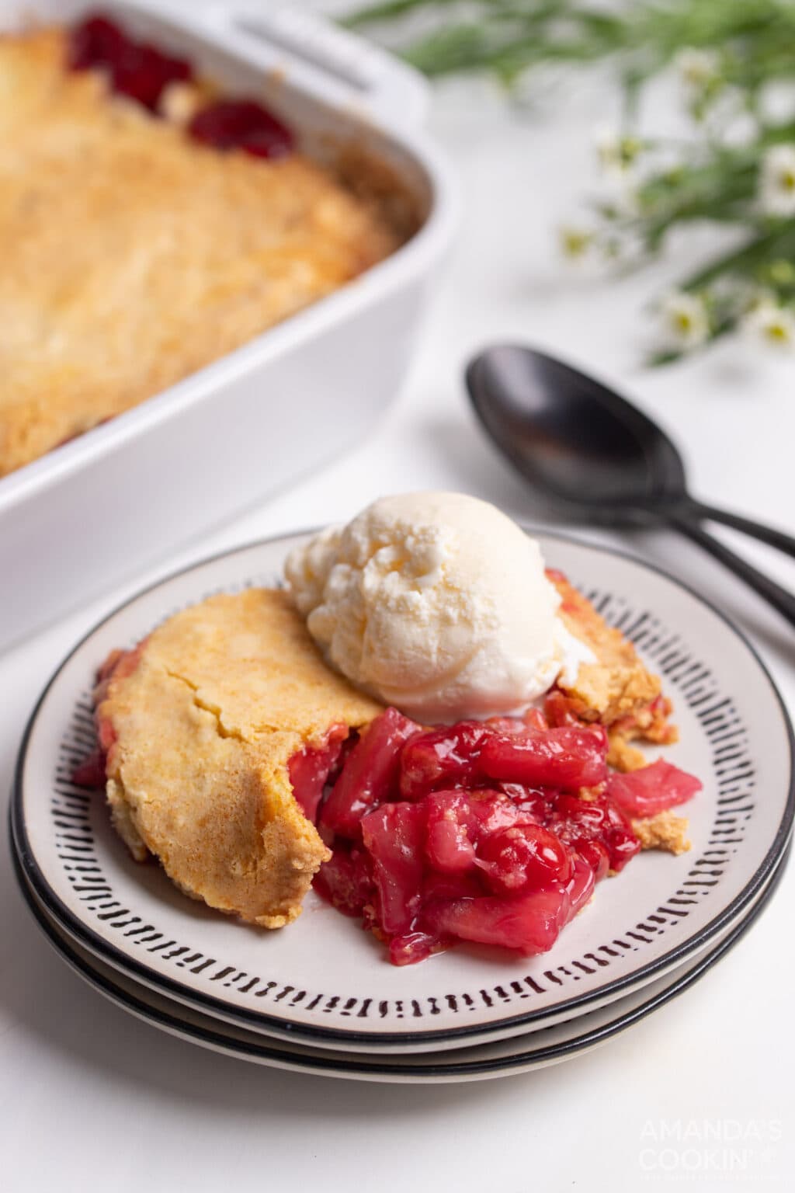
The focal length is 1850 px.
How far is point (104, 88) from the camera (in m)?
0.62
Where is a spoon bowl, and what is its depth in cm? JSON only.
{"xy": [574, 436], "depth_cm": 51.6}
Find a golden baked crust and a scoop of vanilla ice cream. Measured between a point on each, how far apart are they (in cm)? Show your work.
Golden baked crust: pixel (224, 749), depth ~ 37.9 cm
Scoop of vanilla ice cream: pixel (435, 607), depth ~ 38.7 cm
Difference in the image plane ~ 5.2 cm
Depth difference = 38.7 - 37.9 = 0.8 cm
Straight-line distance = sqrt(difference in the image plane**2 + depth difference**2) = sqrt(5.2**2 + 0.8**2) = 5.3 cm
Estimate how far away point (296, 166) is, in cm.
58.7
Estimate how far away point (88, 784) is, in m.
0.39
